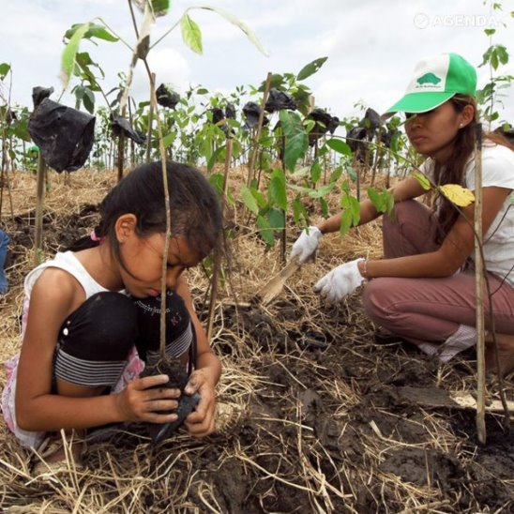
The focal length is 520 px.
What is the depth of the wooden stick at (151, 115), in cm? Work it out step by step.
Edge pixels: (151, 72), (149, 161)
True span ≈ 24.0 cm
Span in pixels = sqrt((151 - 149)^2 + (161 - 72)^2) = 89 px
Depth = focal length * true span / span in pixels = 520 * 24.0 / 89 = 140.2 cm
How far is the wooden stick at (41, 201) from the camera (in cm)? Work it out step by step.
Edge pixels: (42, 157), (36, 264)
True span ≈ 36.3 cm
Span in pixels = sqrt((42 - 36)^2 + (264 - 157)^2) = 107 px
Depth = focal length * true span / span in pixels = 520 * 36.3 / 107 = 176.4 cm
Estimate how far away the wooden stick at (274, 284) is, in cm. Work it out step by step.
Edge pixels: (255, 302), (297, 260)
True span ≈ 24.0 cm
Span in pixels = sqrt((297 - 255)^2 + (302 - 260)^2) = 59 px
Depth = focal length * true span / span in pixels = 520 * 24.0 / 59 = 211.5 cm
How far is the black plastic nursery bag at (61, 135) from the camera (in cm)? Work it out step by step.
Edge pixels: (28, 124), (91, 149)
True span ≈ 21.1 cm
Span in pixels = sqrt((91 - 28)^2 + (149 - 124)^2) = 68 px
Depth = focal length * true span / span in pixels = 520 * 21.1 / 68 = 161.4 cm
